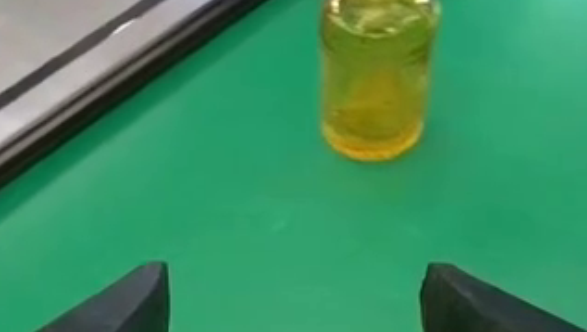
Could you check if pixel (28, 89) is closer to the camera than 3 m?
yes
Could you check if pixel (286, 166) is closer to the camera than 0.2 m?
no
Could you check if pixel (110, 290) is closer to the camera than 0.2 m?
yes
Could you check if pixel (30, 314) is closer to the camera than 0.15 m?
no
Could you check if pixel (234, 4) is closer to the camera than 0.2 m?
no
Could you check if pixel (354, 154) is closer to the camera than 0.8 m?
yes
